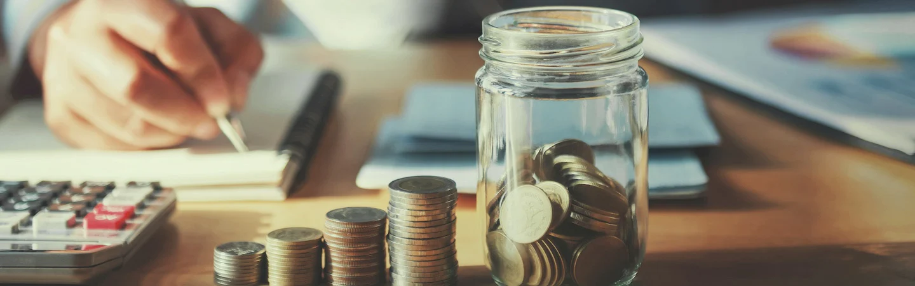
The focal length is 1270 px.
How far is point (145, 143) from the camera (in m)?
0.67
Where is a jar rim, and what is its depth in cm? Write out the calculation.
Pixel: (562, 7)
Opposite edges: (483, 20), (637, 20)
Span in pixels = 637 - 483 = 154 px
Physical span: about 5.9 cm
Distance = focal length * physical span / span in pixels = 1270 * 5.9 / 154 = 48.7 cm
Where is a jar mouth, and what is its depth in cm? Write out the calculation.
Pixel: (560, 37)
Opposite edges: (480, 37), (640, 37)
Span in pixels = 640 - 480 = 160 px
Physical span: about 6.1 cm
Distance = focal length * physical span / span in pixels = 1270 * 6.1 / 160 = 48.4 cm
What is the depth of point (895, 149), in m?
0.67
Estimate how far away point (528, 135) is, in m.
0.50
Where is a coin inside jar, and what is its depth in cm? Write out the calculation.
Pixel: (526, 213)
Opposite edges: (521, 242), (530, 185)
Span in pixels = sqrt((530 - 521)^2 + (242 - 185)^2) = 58 px
Physical span: about 2.2 cm
Distance = focal length * physical span / span in pixels = 1270 * 2.2 / 58 = 48.2 cm
